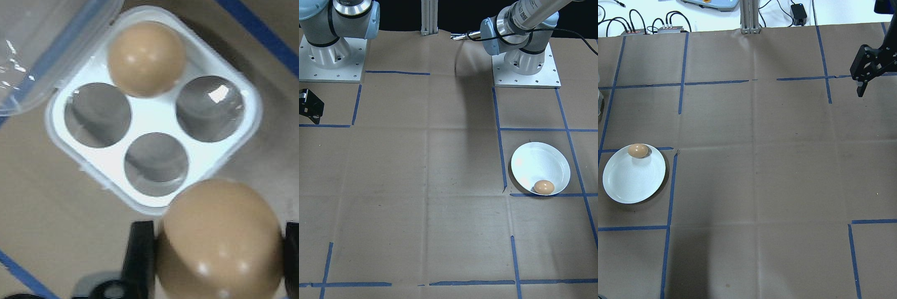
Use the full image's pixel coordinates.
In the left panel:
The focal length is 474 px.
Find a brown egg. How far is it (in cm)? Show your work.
Pixel: (220, 249)
Edge pixels: (159, 252), (282, 252)
Size in pixels = 282 - 159 = 123 px
Physical size ≈ 3.7 cm
Depth = focal length * physical size / size in pixels = 474 * 3.7 / 123 = 14.3 cm
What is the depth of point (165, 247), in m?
0.146
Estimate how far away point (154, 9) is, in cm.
25.9
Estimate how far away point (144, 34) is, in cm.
24.2
